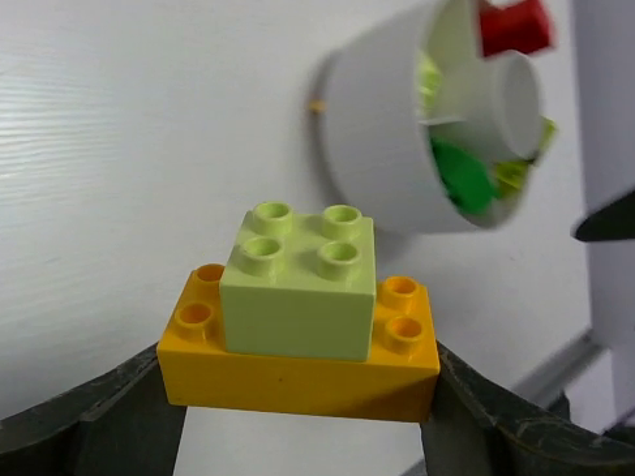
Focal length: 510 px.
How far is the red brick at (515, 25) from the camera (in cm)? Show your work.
Real size ≈ 4.3 cm
Edges: (480, 28), (552, 22)
Size in the image = sqrt((552 - 480)^2 + (28 - 22)^2) = 72 px
Depth = focal length * real size / size in the image = 510 * 4.3 / 72 = 30.5 cm
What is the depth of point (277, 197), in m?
0.33
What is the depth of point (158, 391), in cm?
11.8
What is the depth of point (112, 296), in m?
0.26
